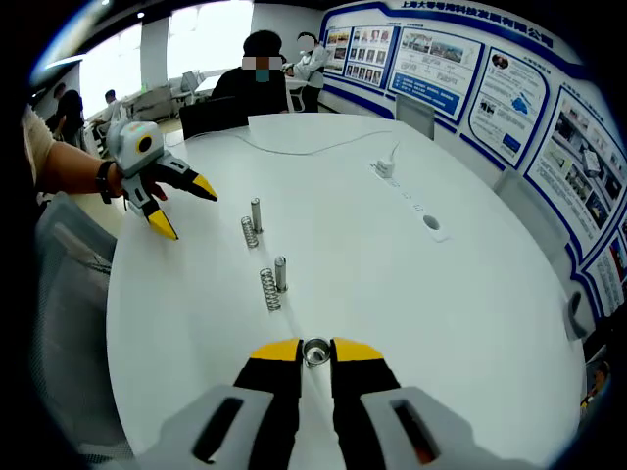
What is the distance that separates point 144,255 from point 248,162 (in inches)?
11.74

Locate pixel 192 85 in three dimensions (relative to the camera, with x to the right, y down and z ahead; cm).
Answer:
(-132.9, -167.9, 141.6)

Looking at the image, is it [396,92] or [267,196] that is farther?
[396,92]

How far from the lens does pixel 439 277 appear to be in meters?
0.29

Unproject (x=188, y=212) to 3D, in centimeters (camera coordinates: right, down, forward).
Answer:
(-22.0, -5.1, 30.3)

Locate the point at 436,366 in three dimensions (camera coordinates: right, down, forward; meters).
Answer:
(0.151, 0.157, 0.195)

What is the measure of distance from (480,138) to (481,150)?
11.6cm

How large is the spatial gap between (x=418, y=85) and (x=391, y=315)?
259.4cm

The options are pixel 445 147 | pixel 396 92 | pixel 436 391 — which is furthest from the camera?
pixel 396 92

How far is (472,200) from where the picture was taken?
49.6cm

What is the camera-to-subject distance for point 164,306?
19.8cm

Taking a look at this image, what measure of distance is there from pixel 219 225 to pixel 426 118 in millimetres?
1654

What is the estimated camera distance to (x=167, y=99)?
2.51 meters

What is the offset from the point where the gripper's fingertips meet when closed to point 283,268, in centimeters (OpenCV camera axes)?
(-3.8, -3.5, 8.1)

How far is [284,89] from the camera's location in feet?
3.11

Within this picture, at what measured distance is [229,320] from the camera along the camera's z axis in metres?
0.21

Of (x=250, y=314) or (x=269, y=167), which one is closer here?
(x=250, y=314)

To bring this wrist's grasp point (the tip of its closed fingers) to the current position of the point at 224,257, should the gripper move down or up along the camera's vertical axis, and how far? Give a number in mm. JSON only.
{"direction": "up", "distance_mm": 42}

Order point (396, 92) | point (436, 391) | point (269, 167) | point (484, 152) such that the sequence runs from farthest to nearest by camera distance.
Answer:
point (396, 92) > point (484, 152) > point (269, 167) > point (436, 391)

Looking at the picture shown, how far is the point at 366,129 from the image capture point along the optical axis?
69.8 cm

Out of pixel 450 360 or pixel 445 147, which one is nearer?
pixel 450 360

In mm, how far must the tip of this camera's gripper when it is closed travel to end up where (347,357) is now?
45

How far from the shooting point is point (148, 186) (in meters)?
0.24

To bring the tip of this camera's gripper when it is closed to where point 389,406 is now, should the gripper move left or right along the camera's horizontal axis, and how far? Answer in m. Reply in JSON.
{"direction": "right", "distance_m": 0.018}

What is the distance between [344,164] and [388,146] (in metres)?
0.26

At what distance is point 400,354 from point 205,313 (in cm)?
23.5

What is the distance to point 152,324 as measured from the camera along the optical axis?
180 mm
